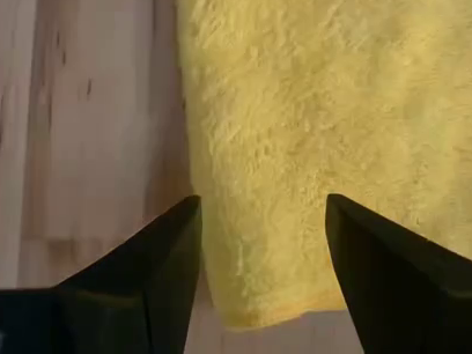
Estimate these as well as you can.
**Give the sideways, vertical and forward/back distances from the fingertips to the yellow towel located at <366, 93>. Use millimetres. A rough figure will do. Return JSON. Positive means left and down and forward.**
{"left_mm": -48, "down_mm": -21, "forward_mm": 66}

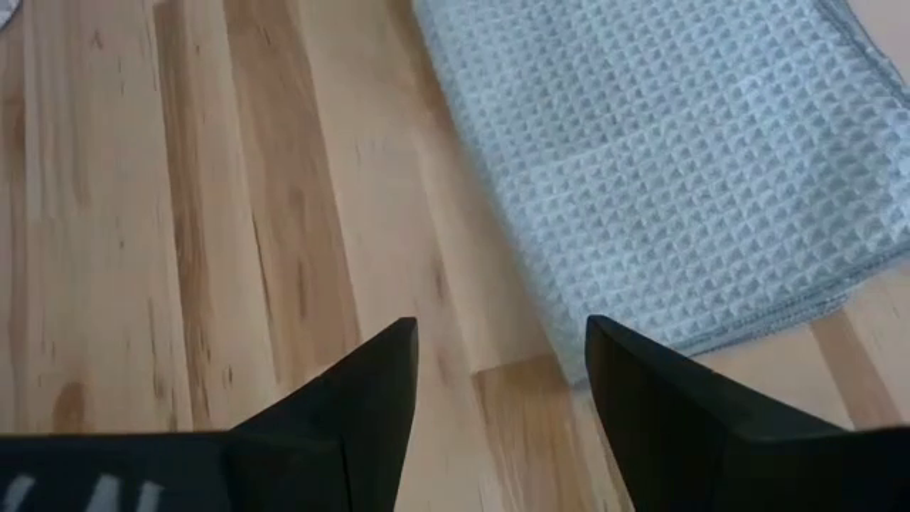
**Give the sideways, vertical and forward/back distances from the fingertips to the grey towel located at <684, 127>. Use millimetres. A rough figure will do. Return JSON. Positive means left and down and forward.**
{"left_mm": -86, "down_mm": -39, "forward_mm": 111}

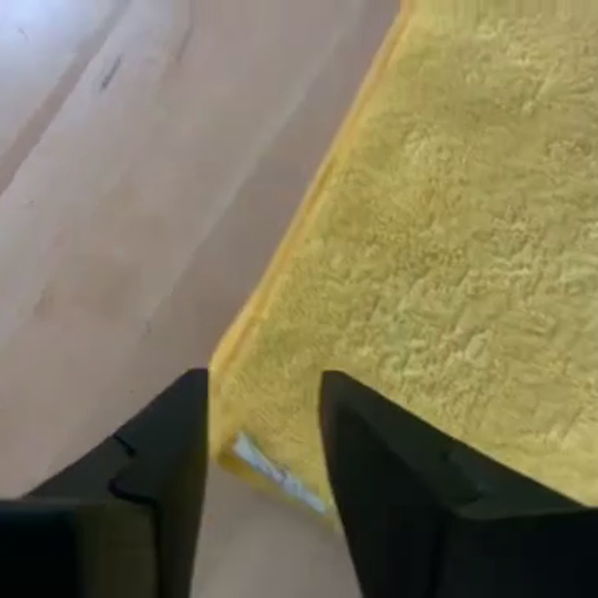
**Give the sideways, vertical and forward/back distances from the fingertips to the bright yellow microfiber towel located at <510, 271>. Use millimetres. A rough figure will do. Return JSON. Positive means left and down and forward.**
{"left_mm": -79, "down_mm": -8, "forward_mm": 65}

